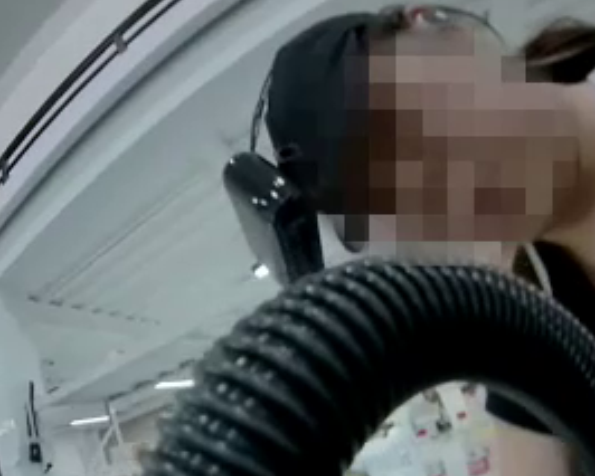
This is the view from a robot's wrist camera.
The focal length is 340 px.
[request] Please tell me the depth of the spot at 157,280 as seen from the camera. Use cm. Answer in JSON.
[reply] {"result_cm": 287.3}
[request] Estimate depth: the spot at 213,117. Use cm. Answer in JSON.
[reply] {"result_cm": 147.1}
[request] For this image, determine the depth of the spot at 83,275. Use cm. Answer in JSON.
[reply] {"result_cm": 225.4}
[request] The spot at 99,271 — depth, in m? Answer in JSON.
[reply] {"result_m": 2.314}
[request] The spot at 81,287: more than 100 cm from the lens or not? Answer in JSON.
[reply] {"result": true}
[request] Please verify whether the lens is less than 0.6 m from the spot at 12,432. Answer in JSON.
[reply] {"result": false}
